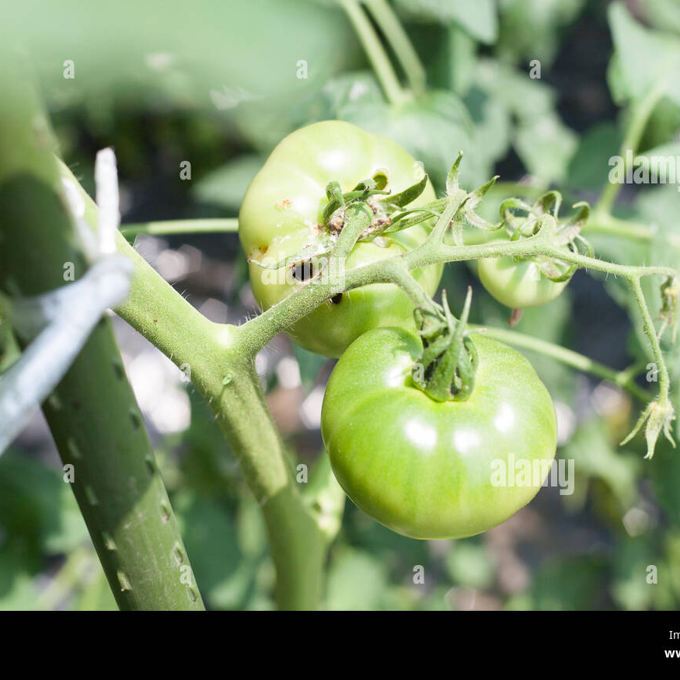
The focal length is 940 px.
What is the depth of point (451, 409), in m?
0.26
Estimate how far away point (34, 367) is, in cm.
19.8
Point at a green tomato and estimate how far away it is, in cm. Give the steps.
Position in the image: (435, 437)
Opposite edges: (322, 413), (551, 462)
Size in pixels = sqrt((551 - 322)^2 + (462 - 413)^2) = 234 px
Physical size: about 6.3 cm
Distance = focal length * physical size / size in pixels = 940 * 6.3 / 234 = 25.3 cm
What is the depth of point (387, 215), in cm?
26.7
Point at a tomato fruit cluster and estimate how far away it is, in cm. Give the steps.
Position in the image: (385, 351)
Opposite edges: (285, 139), (491, 524)
Size in pixels = sqrt((491 - 285)^2 + (524 - 139)^2) = 437 px
Physical size: about 12.1 cm
Distance = focal length * physical size / size in pixels = 940 * 12.1 / 437 = 26.0 cm
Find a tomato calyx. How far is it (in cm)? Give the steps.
Position in the image: (353, 221)
Opposite edges: (263, 267), (427, 175)
Size in pixels = sqrt((427 - 263)^2 + (267 - 175)^2) = 188 px
Physical size: about 5.3 cm
Distance = focal length * physical size / size in pixels = 940 * 5.3 / 188 = 26.5 cm
